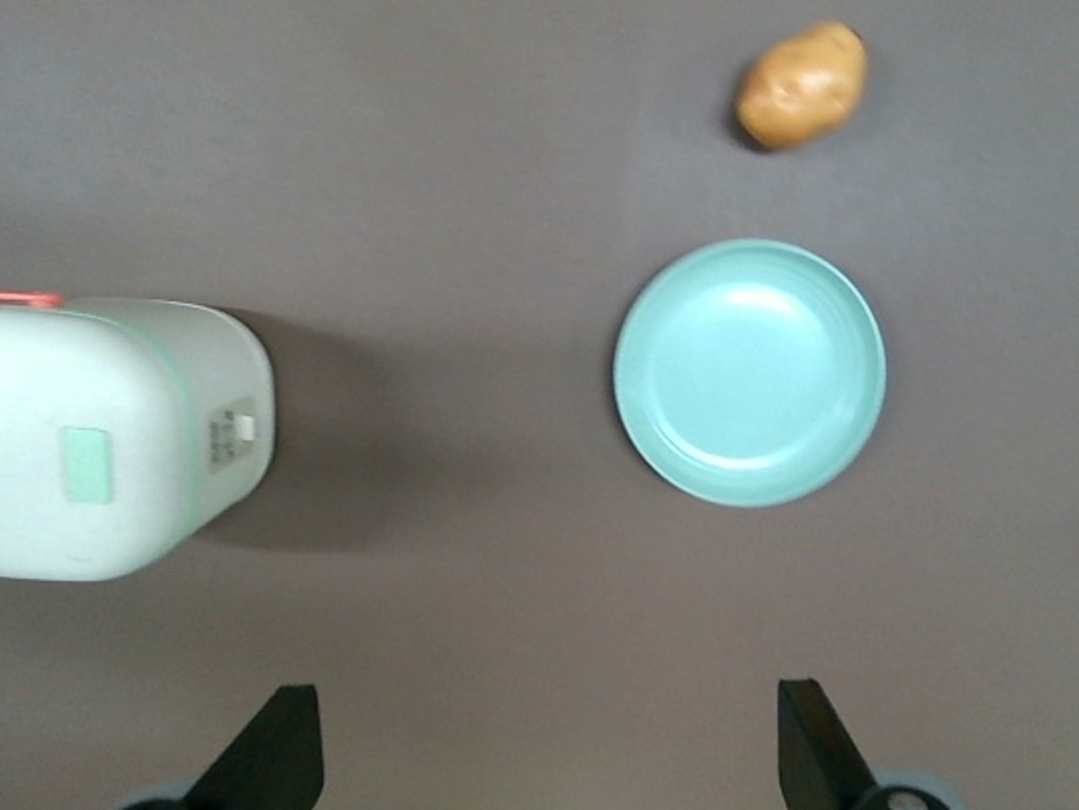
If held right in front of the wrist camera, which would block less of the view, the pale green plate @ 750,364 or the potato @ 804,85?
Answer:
the potato
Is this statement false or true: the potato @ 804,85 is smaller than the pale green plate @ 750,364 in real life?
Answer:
true
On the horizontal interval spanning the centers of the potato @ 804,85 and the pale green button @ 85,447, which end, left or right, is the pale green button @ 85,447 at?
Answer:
left
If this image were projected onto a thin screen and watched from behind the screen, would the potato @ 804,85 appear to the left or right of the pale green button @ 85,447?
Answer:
left
